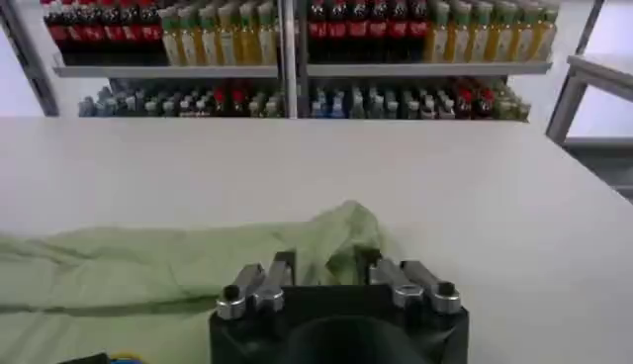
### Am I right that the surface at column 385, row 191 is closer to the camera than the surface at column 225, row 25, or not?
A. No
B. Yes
B

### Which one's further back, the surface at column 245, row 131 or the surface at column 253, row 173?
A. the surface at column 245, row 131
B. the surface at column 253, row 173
A

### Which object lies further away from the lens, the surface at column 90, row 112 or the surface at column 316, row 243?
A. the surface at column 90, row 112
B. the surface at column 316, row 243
A

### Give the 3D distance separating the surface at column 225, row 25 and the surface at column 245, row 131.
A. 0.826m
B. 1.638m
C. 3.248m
A

